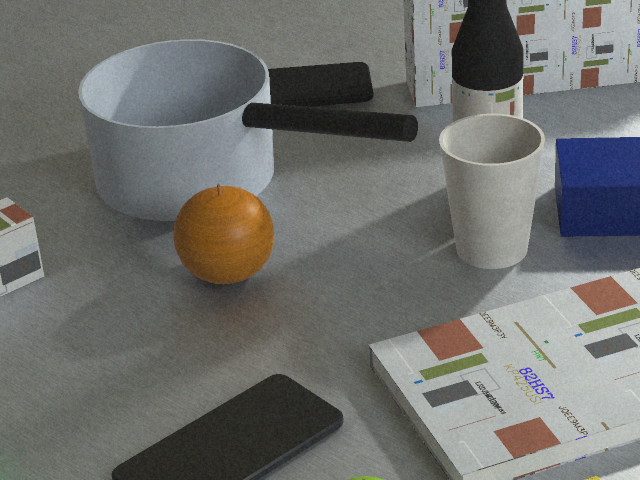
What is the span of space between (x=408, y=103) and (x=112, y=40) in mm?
359

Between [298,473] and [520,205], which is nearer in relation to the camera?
[298,473]

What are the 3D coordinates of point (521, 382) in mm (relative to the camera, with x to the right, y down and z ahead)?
(145, 103, 1140)

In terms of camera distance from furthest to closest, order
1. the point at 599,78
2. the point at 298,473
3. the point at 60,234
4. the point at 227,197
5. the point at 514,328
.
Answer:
the point at 599,78, the point at 60,234, the point at 227,197, the point at 514,328, the point at 298,473

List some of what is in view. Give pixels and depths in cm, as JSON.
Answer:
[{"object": "pot", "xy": [201, 149], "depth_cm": 135.3}, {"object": "phone", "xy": [239, 436], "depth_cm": 112.6}]

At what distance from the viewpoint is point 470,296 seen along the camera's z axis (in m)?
1.267

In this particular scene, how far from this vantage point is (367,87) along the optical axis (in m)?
1.562

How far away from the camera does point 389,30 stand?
168.6cm

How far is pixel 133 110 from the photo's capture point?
149.3 centimetres

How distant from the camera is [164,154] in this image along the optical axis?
1351mm

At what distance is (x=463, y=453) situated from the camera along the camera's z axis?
107.9cm

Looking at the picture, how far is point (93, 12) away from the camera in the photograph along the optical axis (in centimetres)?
177.0

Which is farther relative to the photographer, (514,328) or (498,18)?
(498,18)

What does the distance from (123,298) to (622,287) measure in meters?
0.402

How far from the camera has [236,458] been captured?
3.628 feet

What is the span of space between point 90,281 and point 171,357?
13.4 cm

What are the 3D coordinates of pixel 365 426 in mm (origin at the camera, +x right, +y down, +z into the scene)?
(33, 134, 1139)

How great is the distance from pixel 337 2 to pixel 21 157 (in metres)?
0.436
